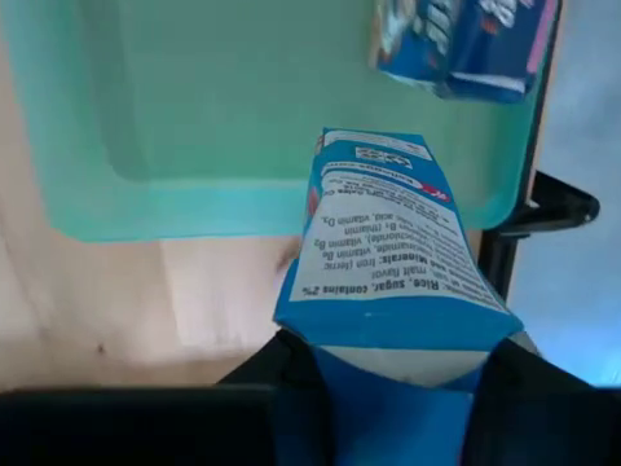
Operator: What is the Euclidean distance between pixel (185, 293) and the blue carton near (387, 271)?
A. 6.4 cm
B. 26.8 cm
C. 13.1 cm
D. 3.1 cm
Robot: B
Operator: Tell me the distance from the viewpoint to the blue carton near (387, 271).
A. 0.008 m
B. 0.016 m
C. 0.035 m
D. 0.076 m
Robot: D
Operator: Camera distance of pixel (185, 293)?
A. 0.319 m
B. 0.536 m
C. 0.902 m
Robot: A
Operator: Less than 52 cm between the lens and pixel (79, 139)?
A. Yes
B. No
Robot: A
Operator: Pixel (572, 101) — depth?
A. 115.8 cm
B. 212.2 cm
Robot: A
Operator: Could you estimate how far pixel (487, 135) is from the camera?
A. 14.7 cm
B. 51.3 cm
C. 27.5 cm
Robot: C
